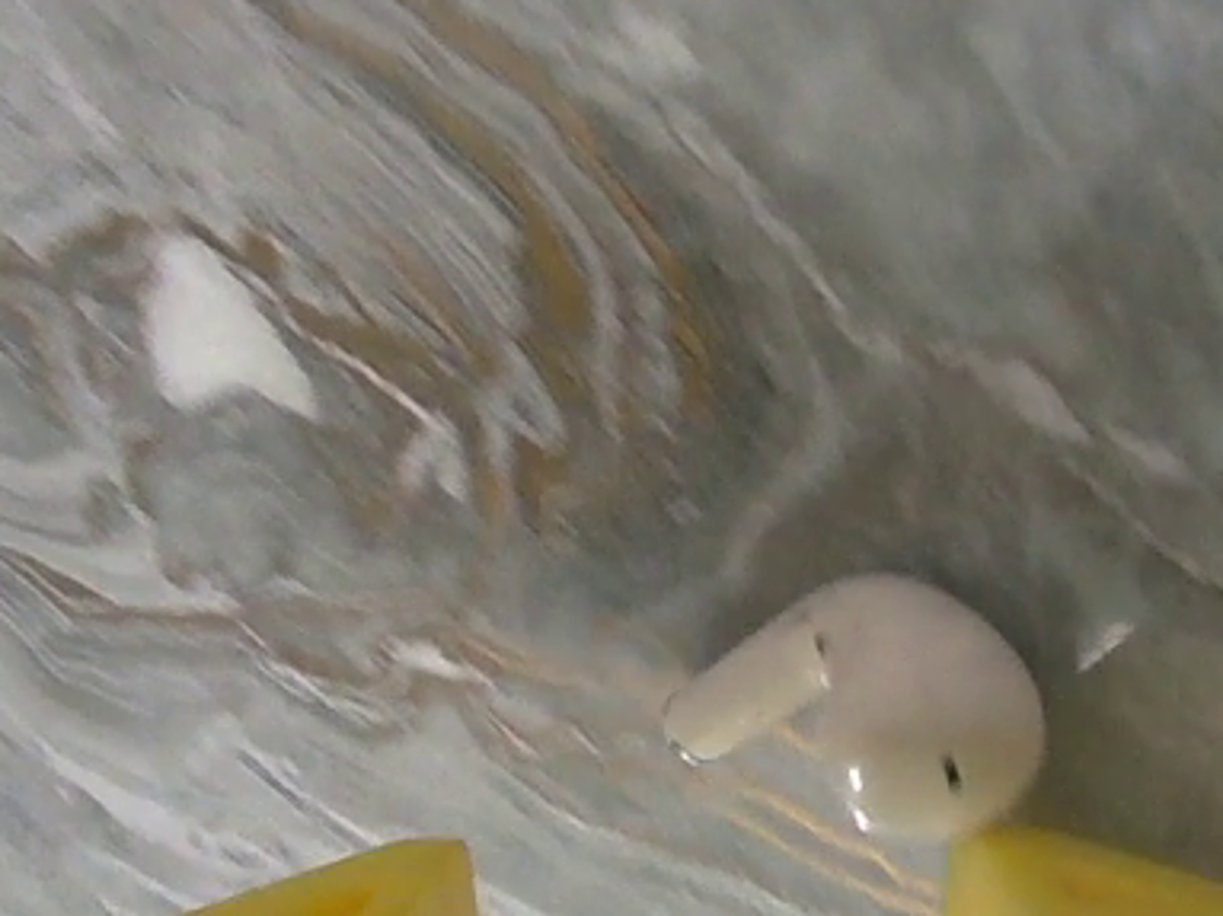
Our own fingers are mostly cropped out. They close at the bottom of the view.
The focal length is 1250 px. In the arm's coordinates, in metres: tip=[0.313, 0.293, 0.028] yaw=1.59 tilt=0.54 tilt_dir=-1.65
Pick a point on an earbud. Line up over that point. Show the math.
Earbud: at (930, 729)
Going straight down, the gripper lands at: (788, 795)
Gap right in the picture: about 0.016 m
Gap up in the picture: about 0.020 m
Picture right, in the arm's axes = (cos(yaw), sin(yaw)) = (cos(1.59), sin(1.59)) = (-0.019, 1.000)
Picture up, in the arm's axes = (-sin(yaw), cos(yaw)) = (-1.000, -0.019)
Move = gap right * picture right + gap up * picture up = 0.016 * (-0.019, 1.000) + 0.020 * (-1.000, -0.019) = (-0.020, 0.016) m
Goal = tip + move = (0.313, 0.293) + (-0.020, 0.016) = (0.293, 0.309) m
Distance to move = sqrt((-0.020)^2 + 0.016^2) = 0.026 m
Lined up already (within 0.02 m)? 0.026 >= 0.02, so no
